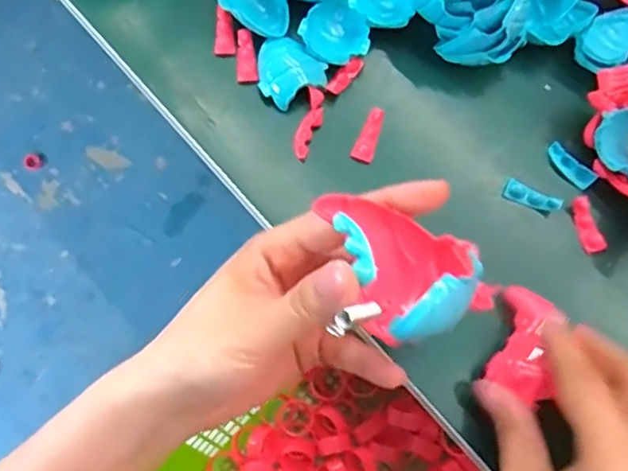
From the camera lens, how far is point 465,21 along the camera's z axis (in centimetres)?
31.8

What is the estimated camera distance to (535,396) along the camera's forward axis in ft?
0.910

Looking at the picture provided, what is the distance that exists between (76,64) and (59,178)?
0.250 metres

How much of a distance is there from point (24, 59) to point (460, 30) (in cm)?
110.9

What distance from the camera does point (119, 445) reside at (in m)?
0.263

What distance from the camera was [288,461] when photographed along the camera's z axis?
0.416m

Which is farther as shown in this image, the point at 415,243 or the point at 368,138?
the point at 368,138

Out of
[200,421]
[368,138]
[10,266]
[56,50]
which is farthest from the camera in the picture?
[56,50]

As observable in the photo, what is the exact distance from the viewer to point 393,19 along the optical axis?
0.337m

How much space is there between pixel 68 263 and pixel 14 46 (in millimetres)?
473

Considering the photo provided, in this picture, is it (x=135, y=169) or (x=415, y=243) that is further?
(x=135, y=169)

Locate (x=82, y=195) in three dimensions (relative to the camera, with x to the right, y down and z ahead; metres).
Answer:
(-0.436, -0.076, 1.120)

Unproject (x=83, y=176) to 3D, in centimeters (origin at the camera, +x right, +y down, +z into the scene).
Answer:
(-43.2, -11.1, 111.3)

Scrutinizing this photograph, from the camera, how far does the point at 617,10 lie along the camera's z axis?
344 mm

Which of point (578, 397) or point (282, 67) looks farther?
point (282, 67)

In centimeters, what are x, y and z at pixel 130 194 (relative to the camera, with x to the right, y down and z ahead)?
(-35.6, -7.9, 115.3)

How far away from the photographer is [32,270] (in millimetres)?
1063

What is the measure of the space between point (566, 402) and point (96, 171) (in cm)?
103.0

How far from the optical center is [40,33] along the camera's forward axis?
1205 mm

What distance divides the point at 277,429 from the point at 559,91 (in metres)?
0.296

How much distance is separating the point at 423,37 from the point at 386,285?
0.174 metres

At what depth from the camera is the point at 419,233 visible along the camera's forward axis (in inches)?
9.39

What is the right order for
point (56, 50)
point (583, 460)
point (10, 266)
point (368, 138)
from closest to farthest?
point (583, 460), point (368, 138), point (10, 266), point (56, 50)
